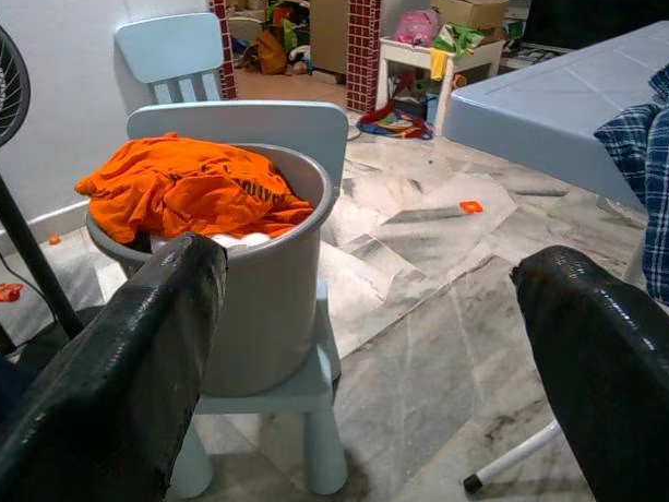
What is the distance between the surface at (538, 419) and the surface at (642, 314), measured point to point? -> 108.6 centimeters
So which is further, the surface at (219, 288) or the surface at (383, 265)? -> the surface at (383, 265)
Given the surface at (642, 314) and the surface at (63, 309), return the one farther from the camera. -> the surface at (63, 309)
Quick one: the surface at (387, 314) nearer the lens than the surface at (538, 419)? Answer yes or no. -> no
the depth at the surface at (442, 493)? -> 88.1 centimeters
